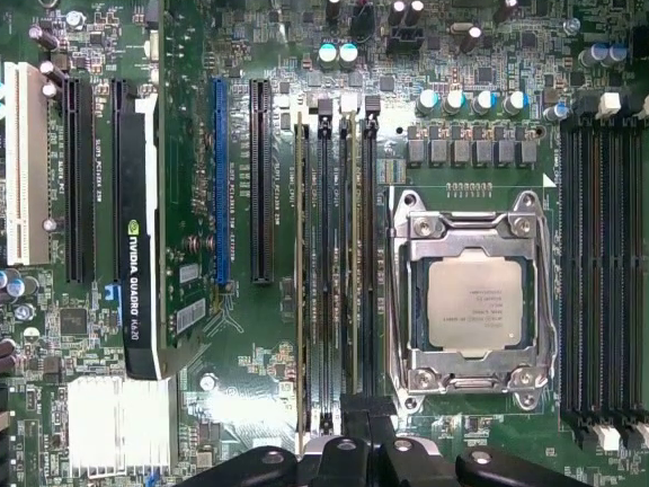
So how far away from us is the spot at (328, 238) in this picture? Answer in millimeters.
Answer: 204 mm from the camera.
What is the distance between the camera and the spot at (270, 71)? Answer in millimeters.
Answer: It's 205 mm away.
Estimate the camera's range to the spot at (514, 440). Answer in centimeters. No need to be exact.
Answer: 21 cm.
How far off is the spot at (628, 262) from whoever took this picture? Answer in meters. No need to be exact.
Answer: Maybe 0.20 m.
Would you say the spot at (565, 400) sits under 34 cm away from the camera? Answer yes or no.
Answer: yes
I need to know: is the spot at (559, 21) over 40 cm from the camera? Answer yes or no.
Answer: no
